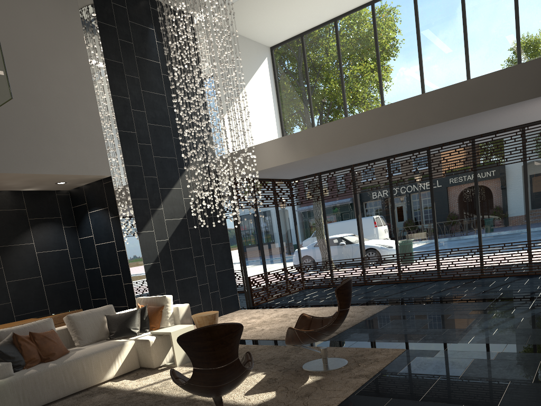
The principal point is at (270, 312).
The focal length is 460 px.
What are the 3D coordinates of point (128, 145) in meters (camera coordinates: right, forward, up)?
(-2.40, 7.67, 2.81)

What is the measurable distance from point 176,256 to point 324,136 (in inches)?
137

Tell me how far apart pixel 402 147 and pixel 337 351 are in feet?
17.9

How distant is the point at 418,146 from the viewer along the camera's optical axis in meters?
9.17

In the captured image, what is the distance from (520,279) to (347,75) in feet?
18.8

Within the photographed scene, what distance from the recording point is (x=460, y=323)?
5916 millimetres

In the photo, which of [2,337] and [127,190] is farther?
[127,190]

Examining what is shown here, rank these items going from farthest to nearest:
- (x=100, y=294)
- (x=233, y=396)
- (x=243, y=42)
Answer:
1. (x=243, y=42)
2. (x=100, y=294)
3. (x=233, y=396)

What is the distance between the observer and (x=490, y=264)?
9167 mm

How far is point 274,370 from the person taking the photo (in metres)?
5.02

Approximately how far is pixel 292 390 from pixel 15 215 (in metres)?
5.85

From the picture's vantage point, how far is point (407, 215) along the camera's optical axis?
999 centimetres

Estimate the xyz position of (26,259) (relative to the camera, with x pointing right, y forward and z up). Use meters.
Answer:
(-4.05, 7.55, 0.87)

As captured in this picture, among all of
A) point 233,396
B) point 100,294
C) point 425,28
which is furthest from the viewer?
point 425,28

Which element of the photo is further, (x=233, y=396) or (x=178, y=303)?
(x=178, y=303)

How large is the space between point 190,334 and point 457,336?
3.53 meters

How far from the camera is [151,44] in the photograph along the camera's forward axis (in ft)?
26.6

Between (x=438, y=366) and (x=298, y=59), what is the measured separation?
29.8 feet

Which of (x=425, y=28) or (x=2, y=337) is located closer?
(x=2, y=337)

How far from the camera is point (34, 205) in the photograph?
7.68 m

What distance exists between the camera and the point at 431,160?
9386mm

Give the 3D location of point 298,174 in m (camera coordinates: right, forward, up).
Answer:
(0.65, 10.74, 3.25)

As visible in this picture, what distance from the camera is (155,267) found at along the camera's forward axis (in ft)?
26.5
